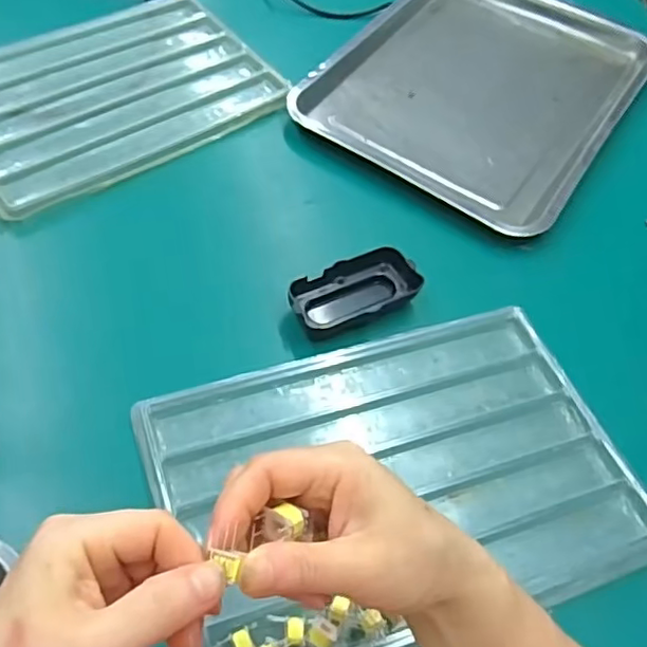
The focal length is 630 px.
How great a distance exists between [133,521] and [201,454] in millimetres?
200

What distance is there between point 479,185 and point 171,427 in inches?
15.42

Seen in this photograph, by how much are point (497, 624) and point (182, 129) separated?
516mm

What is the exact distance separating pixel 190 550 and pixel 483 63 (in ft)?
2.236

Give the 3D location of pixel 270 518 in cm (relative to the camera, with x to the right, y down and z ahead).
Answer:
(-2.3, 8.2, 26.2)

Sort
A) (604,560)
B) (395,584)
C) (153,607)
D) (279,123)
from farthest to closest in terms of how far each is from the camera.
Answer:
(279,123), (604,560), (395,584), (153,607)

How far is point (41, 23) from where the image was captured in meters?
0.692

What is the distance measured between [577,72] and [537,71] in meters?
0.044

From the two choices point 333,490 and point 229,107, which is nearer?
point 333,490

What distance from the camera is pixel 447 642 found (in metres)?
0.286

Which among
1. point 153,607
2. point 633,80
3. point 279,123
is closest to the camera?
point 153,607

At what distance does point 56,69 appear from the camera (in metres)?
0.642

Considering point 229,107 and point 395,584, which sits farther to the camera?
point 229,107

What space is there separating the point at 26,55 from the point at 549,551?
0.668m

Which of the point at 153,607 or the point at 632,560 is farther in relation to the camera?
the point at 632,560

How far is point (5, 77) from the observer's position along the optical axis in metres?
0.610

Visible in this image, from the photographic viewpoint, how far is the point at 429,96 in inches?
27.87

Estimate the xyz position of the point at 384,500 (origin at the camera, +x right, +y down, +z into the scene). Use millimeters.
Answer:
(24, 73, 264)

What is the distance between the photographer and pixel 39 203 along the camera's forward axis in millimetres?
536

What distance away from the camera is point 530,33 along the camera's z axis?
2.573ft

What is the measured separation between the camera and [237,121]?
62.7 centimetres

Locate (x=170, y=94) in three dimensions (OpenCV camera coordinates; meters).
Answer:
(-0.161, -0.238, 0.646)

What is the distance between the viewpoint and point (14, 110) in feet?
1.934
